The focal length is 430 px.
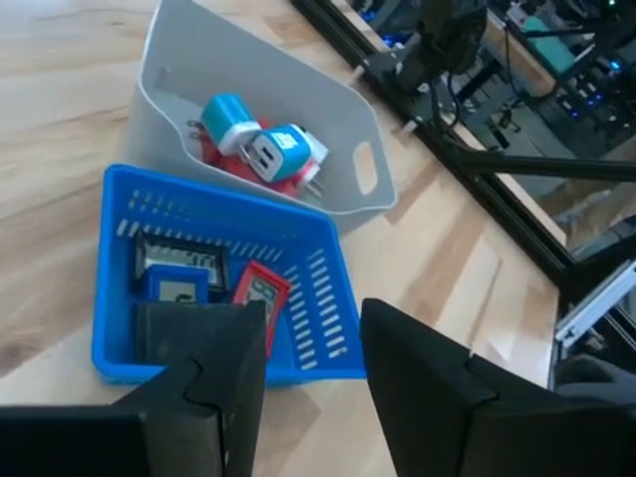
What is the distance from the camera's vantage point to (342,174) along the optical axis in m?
0.386

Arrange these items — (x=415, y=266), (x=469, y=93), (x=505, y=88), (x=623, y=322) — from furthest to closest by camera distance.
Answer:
1. (x=469, y=93)
2. (x=505, y=88)
3. (x=623, y=322)
4. (x=415, y=266)

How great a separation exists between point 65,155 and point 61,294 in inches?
4.02

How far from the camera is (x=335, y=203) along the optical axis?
37.7 centimetres

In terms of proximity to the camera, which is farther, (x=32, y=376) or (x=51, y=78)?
(x=51, y=78)

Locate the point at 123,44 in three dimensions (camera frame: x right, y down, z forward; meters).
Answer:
(-0.172, -0.172, 0.365)

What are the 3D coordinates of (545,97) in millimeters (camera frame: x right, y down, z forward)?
(835, -522, 1660)

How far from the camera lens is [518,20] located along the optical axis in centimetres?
180.1

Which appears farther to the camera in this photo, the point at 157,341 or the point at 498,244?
the point at 498,244

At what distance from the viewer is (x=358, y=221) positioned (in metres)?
0.323

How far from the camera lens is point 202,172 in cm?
26.0

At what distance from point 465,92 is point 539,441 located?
11.031 feet

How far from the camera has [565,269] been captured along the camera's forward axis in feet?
2.058

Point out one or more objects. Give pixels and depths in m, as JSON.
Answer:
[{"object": "blue tray", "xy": [316, 318], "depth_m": 0.286}, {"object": "grey tray", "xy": [363, 172], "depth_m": 0.381}]

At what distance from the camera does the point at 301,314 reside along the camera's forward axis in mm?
296

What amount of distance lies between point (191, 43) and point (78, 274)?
202 mm

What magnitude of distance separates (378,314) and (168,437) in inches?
2.57

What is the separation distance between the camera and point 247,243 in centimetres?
29.9
